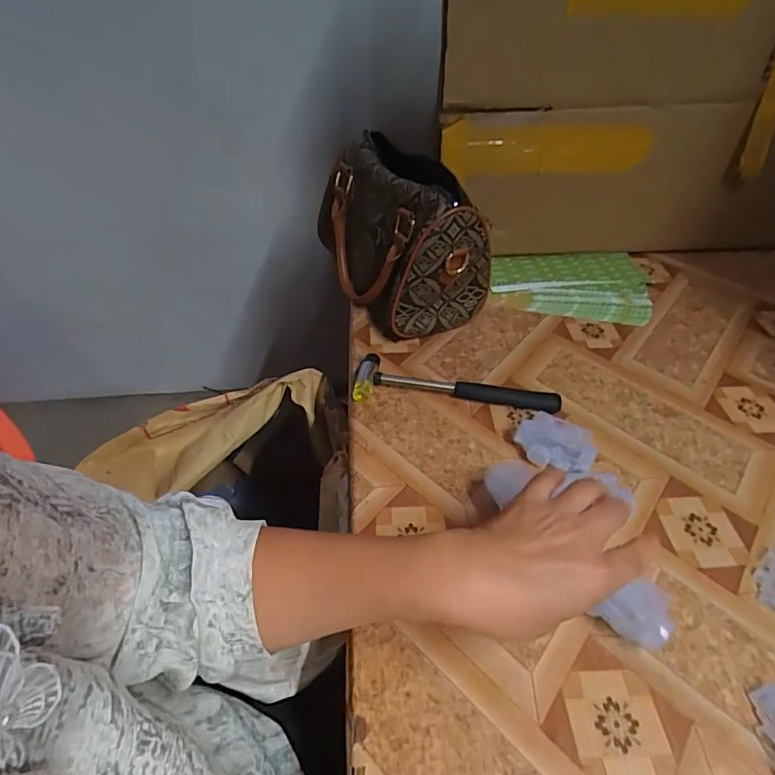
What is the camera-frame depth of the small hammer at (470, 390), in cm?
52.4
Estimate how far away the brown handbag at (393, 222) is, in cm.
61.1
